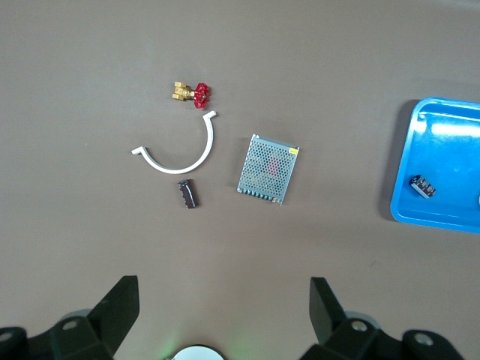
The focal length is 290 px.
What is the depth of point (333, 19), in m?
0.587
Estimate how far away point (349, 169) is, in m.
0.634
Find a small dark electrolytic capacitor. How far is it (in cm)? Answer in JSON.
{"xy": [421, 186], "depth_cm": 60.7}
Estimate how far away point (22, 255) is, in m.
0.693
